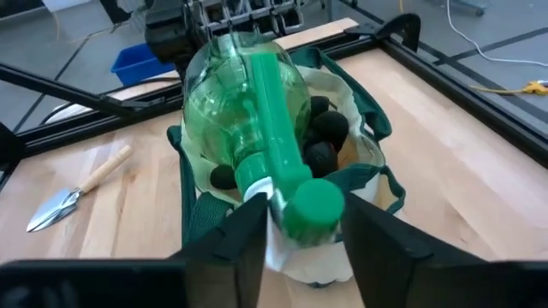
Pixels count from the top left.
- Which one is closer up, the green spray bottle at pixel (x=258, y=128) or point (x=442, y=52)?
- The green spray bottle at pixel (x=258, y=128)
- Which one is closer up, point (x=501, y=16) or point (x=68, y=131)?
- Point (x=68, y=131)
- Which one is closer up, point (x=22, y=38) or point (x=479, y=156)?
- Point (x=479, y=156)
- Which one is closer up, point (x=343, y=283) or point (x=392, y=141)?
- Point (x=343, y=283)
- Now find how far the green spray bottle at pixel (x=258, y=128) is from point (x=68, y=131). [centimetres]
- 54.9 centimeters
